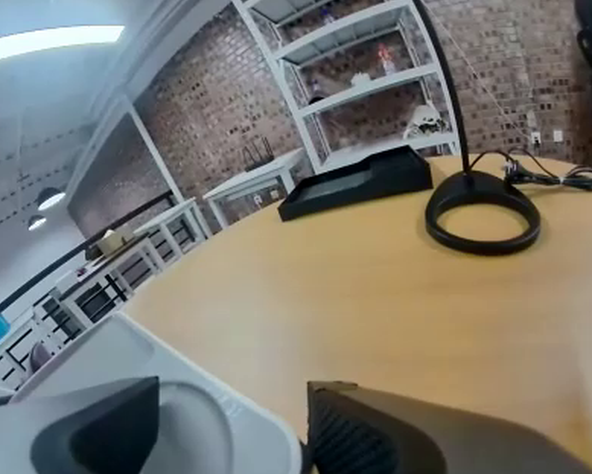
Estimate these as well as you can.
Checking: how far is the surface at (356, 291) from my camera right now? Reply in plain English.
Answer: The distance from the camera to the surface at (356, 291) is 24.0 cm.
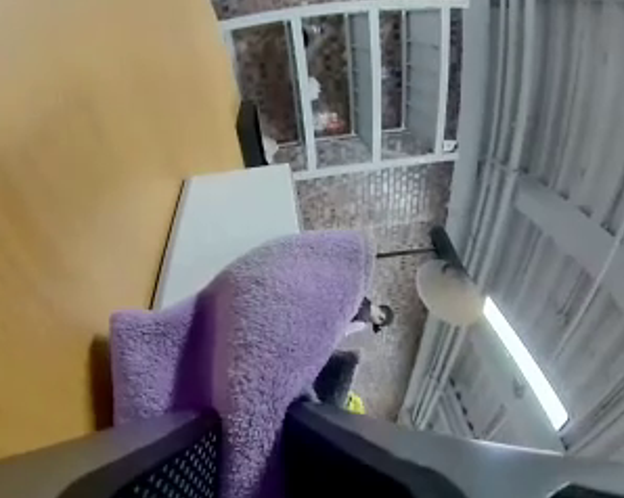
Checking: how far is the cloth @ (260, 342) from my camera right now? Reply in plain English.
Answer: The distance from the camera to the cloth @ (260, 342) is 10.1 cm.
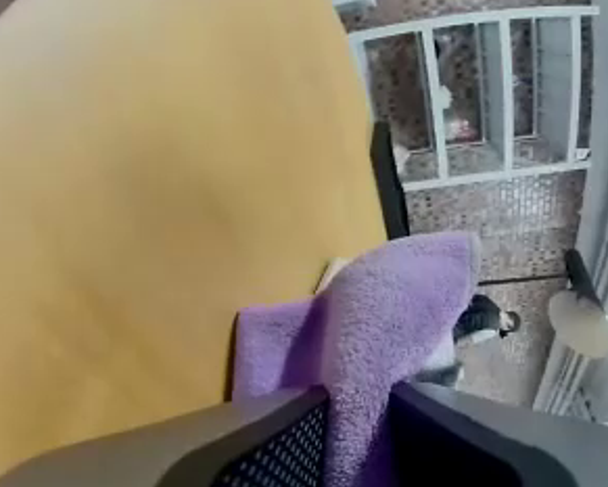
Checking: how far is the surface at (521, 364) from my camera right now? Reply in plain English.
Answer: The distance from the camera to the surface at (521, 364) is 337.4 cm.
